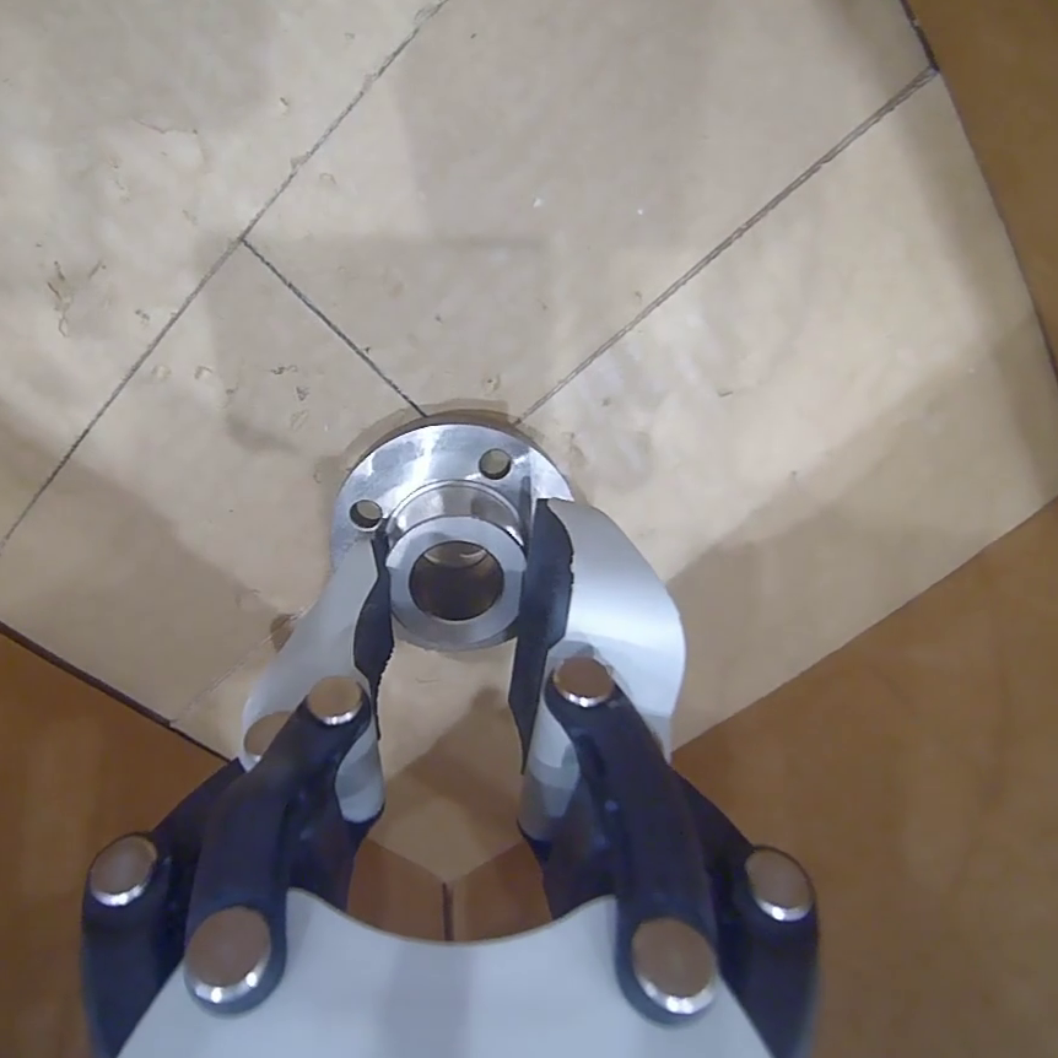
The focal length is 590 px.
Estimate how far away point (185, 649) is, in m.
0.150
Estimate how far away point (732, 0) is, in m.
0.088
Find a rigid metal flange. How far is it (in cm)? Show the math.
Pixel: (453, 489)
Edge pixels: (343, 485), (525, 562)
Span in pixels = sqrt((525 - 343)^2 + (562 - 485)^2) = 198 px
Actual span: about 4.2 cm
Depth = focal length * actual span / span in pixels = 590 * 4.2 / 198 = 12.5 cm
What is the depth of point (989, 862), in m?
0.108
